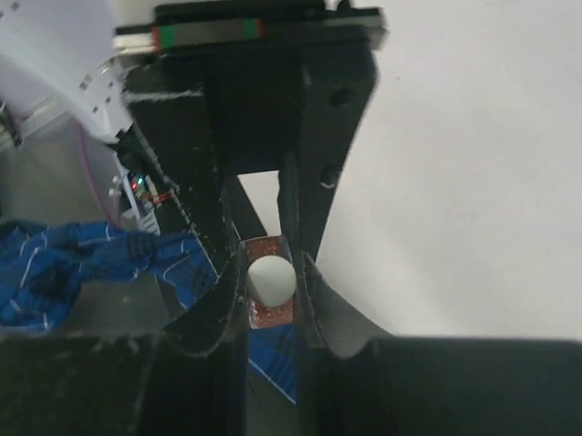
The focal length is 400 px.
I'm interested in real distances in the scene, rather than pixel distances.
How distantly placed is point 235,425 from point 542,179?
0.52m

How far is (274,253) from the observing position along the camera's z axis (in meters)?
0.14

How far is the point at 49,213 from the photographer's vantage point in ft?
2.10

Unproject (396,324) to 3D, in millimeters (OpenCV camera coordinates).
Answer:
(119, 120, 461)

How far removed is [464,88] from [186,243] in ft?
1.39

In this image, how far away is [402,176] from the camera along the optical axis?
1.723 ft

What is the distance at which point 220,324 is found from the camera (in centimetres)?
8.3

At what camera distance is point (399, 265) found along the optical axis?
48.4 cm

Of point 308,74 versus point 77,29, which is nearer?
point 308,74

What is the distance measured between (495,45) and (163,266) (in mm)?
544

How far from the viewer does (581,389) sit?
3.2 centimetres

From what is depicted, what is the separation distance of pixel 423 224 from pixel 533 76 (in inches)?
9.92

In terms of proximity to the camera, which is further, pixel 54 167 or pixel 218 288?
pixel 54 167

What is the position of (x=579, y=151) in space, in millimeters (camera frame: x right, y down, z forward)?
(343, -80, 484)

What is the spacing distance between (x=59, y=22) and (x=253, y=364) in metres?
0.42

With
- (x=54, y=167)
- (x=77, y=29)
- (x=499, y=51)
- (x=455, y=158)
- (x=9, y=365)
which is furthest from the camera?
(x=54, y=167)

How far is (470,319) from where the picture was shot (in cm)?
44.5

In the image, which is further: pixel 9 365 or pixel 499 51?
pixel 499 51

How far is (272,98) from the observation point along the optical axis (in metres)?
0.13

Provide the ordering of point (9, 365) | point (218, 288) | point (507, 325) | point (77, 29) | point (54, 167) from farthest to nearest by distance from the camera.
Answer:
point (54, 167)
point (507, 325)
point (77, 29)
point (218, 288)
point (9, 365)

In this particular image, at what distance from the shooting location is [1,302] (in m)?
0.51

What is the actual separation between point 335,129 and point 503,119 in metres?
0.48

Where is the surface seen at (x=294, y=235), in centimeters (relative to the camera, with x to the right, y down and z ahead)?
(0.1, 0.7, 15.8)
